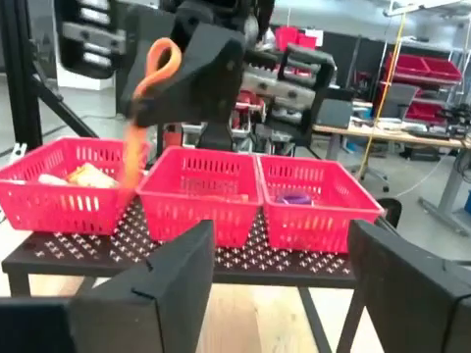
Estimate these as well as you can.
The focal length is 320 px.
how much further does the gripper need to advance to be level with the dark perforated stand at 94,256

Close to 13.6 cm.

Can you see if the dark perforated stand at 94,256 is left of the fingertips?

Yes

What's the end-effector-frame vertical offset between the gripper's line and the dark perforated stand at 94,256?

The dark perforated stand at 94,256 is 10.5 cm down.

